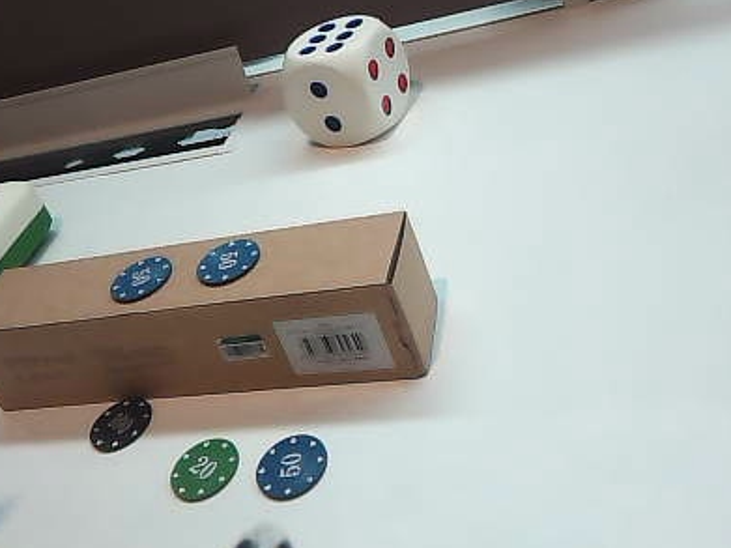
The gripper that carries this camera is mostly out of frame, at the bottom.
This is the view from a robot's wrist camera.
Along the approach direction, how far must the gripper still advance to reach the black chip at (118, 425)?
approx. 30.4 cm
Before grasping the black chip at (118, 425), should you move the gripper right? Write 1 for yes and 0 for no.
0
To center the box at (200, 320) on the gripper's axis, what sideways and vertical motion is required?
left: 7.7 cm / down: 21.8 cm
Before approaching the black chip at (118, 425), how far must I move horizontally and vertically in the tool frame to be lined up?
left: 13.2 cm / down: 29.4 cm
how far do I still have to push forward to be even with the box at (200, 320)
approx. 30.9 cm
